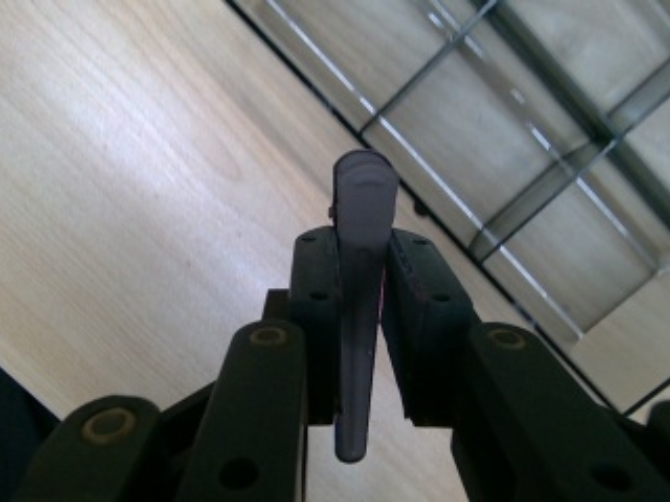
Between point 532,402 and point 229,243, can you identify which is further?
point 229,243

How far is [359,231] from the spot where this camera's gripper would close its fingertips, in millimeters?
21

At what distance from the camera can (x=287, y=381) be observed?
6.1 centimetres

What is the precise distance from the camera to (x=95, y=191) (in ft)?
0.584

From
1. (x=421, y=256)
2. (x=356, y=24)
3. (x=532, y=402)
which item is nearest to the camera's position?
(x=532, y=402)

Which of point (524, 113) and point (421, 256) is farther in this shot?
point (524, 113)

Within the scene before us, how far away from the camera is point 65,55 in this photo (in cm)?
16.9

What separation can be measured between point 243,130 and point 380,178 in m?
0.099

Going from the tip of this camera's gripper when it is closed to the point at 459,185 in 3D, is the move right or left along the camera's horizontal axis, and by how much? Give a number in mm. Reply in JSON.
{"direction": "right", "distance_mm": 41}

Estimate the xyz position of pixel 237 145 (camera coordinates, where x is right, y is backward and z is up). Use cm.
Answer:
(-3.7, -17.3, 4.0)

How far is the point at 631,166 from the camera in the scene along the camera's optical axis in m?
0.170

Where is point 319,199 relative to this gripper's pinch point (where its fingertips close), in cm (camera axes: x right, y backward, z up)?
(-1.2, -6.4, 2.6)

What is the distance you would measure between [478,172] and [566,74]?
45mm

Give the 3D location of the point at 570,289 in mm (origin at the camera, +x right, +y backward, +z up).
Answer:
(92, -180, -15)

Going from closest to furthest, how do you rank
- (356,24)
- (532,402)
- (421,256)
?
(532,402)
(421,256)
(356,24)

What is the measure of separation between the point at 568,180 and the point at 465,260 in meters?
0.047

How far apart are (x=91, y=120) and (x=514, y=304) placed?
0.592 feet

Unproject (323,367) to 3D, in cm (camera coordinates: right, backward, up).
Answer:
(-0.2, -7.8, -2.0)

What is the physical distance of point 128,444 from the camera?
2.10 inches

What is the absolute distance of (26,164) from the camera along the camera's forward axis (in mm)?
177

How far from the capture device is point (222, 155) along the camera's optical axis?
0.174 m

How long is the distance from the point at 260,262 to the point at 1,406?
170mm

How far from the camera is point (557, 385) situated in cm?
6.1

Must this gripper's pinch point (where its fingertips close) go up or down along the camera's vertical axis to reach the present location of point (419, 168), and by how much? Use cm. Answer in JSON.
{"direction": "up", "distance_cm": 3.8}

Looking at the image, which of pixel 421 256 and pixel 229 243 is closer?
pixel 421 256

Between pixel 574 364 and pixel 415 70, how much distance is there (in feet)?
0.439

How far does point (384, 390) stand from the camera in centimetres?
19.0
